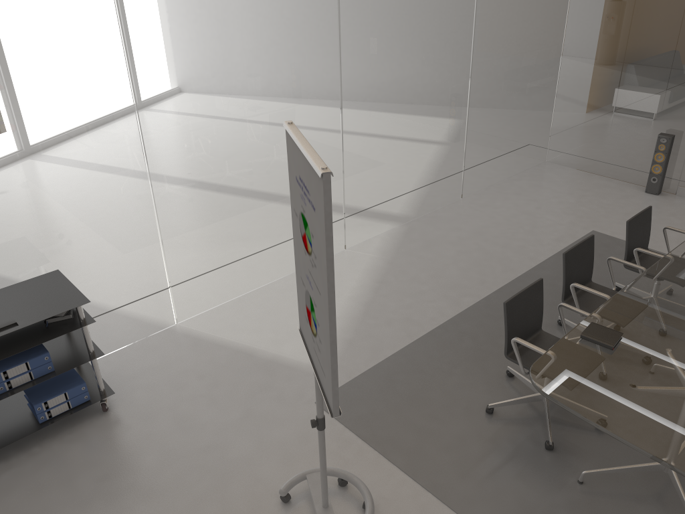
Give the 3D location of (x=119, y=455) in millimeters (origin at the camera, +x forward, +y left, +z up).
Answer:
(3646, 1371, -1219)

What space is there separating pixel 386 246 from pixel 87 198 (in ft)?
9.72

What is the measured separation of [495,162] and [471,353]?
11.6 ft

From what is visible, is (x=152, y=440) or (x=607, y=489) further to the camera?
(x=152, y=440)

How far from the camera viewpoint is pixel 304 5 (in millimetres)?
4681

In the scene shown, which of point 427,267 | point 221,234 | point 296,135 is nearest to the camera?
point 296,135

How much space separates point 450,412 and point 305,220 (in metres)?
2.10

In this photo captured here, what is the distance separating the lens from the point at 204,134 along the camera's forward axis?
4473 mm

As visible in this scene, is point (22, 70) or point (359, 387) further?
point (359, 387)

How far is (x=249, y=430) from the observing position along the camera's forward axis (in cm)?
380

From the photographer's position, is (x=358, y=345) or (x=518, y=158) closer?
(x=358, y=345)

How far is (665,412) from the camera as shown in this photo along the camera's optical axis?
2.84m

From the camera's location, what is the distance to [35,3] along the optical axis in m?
3.45

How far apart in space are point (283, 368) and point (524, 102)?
481 centimetres

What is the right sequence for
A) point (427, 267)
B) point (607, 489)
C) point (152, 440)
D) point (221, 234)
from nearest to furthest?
point (607, 489) < point (152, 440) < point (221, 234) < point (427, 267)

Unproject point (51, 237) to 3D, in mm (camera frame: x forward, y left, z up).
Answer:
(3958, 1939, 132)

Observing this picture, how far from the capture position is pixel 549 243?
5.99 m

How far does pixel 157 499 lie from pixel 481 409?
6.80 ft

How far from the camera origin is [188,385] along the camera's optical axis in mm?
4211

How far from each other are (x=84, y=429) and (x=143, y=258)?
1.28 m

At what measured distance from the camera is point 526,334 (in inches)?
151

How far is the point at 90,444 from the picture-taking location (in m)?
3.74

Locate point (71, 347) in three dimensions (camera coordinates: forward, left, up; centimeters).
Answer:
(388, 177, -59)
